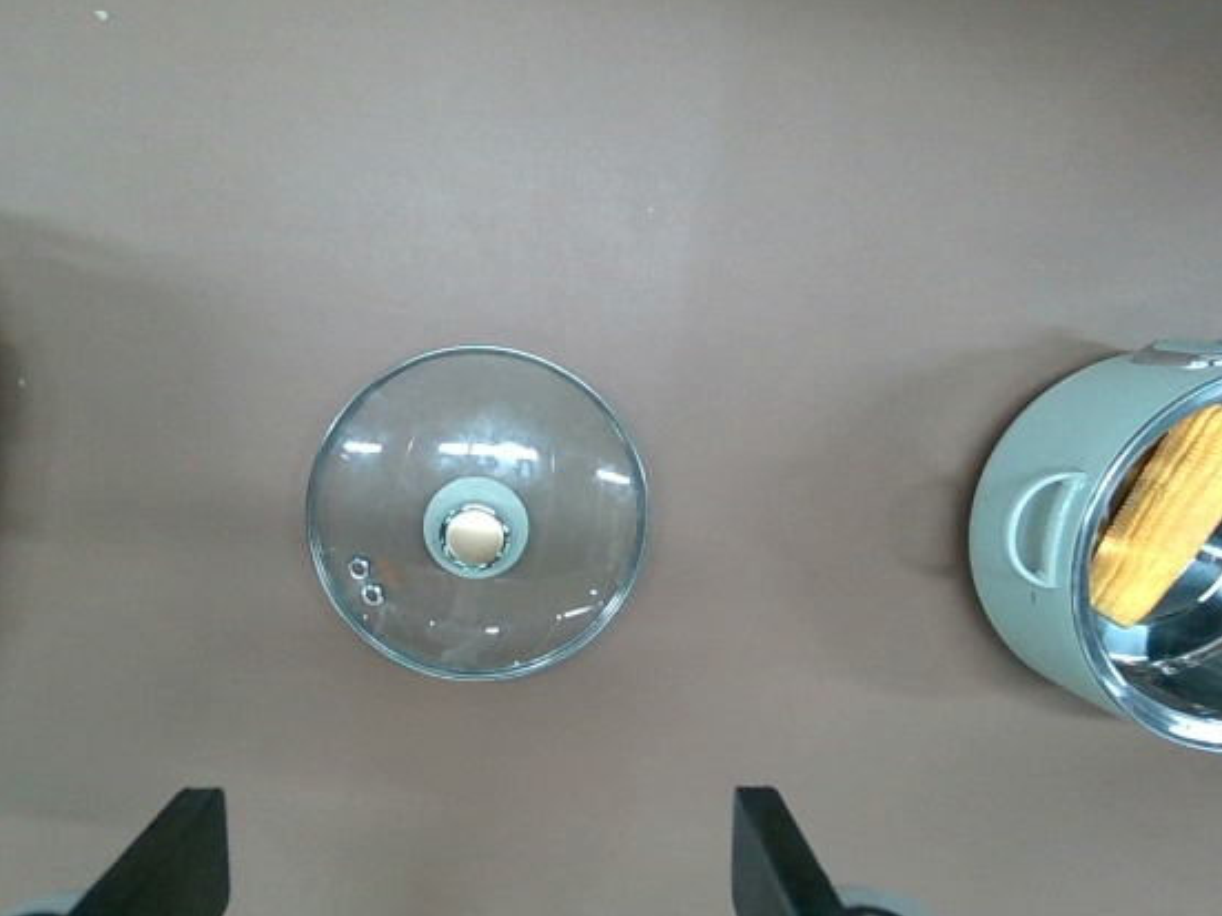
Q1. the lid at (477, 504) how wide
[millimeters] Roughly is fine.
A1. 239 millimeters

